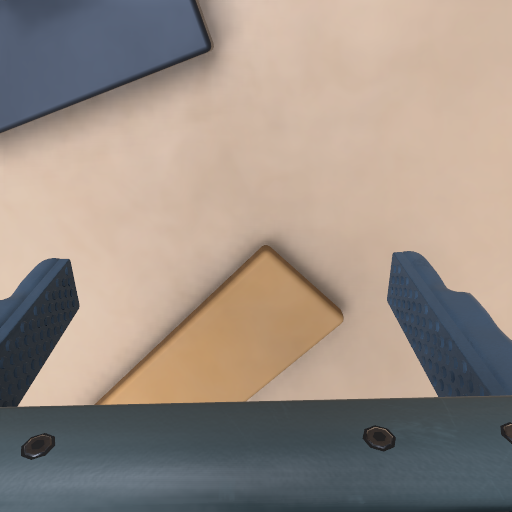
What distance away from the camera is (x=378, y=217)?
26.8cm

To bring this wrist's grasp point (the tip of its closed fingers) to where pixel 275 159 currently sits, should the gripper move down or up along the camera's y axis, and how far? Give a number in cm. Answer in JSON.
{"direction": "up", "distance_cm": 6.1}

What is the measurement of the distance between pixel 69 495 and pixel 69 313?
10.5 centimetres

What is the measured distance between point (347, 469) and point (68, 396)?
301 mm

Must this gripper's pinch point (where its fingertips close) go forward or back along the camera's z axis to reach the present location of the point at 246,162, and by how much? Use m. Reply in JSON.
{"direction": "forward", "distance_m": 0.089}

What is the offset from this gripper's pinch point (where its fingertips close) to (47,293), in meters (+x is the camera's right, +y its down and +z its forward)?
(-0.055, 0.003, -0.024)

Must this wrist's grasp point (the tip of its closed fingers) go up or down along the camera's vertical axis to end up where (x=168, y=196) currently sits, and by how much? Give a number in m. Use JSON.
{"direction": "up", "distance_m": 0.042}

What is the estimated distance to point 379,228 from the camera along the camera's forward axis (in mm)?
271

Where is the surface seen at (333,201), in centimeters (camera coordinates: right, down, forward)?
(4.4, -3.1, 26.3)

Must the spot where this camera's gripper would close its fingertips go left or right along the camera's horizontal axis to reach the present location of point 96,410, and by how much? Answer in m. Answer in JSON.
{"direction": "left", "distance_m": 0.018}

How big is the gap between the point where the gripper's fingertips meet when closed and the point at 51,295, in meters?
0.059

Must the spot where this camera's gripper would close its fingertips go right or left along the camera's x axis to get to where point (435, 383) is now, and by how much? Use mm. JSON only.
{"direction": "right", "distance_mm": 56}

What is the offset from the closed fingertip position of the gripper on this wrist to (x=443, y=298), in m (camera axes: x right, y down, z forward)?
(0.061, 0.003, -0.035)

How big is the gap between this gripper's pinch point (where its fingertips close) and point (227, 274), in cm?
11.9

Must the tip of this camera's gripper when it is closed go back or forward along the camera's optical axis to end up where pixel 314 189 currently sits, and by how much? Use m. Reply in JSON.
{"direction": "forward", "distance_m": 0.097}

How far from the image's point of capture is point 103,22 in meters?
0.203

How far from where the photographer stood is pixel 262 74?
234 mm

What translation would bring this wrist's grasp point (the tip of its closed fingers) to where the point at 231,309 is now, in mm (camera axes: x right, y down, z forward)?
(-7, 24, 113)

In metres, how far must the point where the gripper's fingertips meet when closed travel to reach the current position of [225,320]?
0.120
